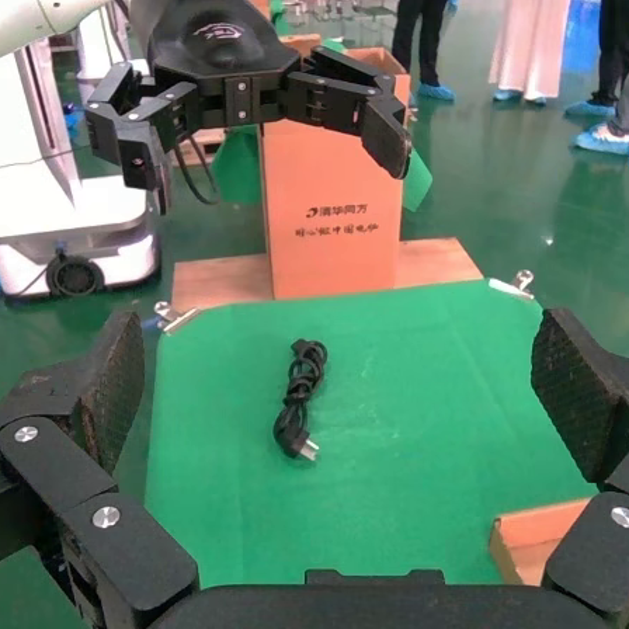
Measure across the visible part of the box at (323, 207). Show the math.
Physical size ≈ 41.2 cm
Edge pixels: (265, 210), (401, 204)
Size in pixels = √((401 - 265)² + (210 - 204)²) = 136 px
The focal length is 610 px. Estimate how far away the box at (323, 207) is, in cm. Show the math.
Depth = focal length · physical size / size in pixels = 610 · 41.2 / 136 = 184.8 cm
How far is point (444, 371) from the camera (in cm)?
84.8
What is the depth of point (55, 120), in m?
2.133
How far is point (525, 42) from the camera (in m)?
3.906
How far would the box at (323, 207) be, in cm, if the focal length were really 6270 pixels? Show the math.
Depth = focal length · physical size / size in pixels = 6270 · 41.2 / 136 = 1899.4 cm
